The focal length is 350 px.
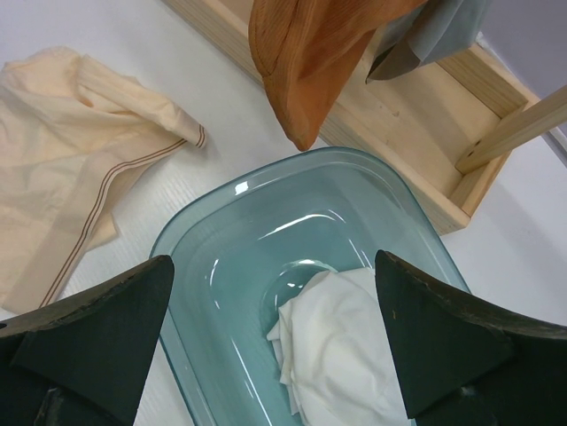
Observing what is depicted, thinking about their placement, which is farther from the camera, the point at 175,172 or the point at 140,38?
the point at 140,38

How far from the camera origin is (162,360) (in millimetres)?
327

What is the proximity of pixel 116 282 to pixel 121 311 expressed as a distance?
0.010 meters

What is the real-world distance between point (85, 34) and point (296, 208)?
31.6cm

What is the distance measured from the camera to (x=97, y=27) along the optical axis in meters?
0.406

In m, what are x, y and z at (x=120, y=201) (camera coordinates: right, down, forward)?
(-0.170, -0.014, 0.357)

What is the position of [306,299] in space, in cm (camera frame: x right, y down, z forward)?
(2.1, 8.0, 33.4)

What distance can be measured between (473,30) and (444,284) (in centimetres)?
27.0

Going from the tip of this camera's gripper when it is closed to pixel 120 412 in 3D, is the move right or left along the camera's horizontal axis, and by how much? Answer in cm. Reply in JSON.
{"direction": "left", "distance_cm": 4.3}

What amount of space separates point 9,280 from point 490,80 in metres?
0.602

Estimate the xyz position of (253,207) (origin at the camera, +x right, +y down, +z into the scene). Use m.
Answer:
(-0.031, -0.008, 0.341)

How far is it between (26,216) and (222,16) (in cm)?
29.0

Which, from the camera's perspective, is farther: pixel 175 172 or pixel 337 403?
pixel 175 172

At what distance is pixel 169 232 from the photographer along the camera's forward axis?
0.285 metres

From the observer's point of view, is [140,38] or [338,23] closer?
[338,23]

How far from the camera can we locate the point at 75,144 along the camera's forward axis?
13.70 inches

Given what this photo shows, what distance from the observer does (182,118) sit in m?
0.355

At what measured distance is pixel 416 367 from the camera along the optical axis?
4.01 inches

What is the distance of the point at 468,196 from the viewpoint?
0.396m

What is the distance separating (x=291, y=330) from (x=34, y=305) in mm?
232

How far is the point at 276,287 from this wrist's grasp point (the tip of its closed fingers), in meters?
0.226

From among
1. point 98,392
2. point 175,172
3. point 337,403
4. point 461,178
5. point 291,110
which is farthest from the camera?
point 461,178

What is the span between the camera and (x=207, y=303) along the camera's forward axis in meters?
0.348

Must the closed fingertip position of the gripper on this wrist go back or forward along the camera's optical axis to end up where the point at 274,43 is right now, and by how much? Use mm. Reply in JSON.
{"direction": "forward", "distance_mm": 49}

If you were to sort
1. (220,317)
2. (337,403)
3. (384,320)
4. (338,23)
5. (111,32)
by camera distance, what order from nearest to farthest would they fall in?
(384,320), (338,23), (337,403), (220,317), (111,32)

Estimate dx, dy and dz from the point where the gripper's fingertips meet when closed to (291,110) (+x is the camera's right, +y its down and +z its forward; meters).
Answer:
(0.010, -0.090, 0.086)

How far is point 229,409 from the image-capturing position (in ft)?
1.064
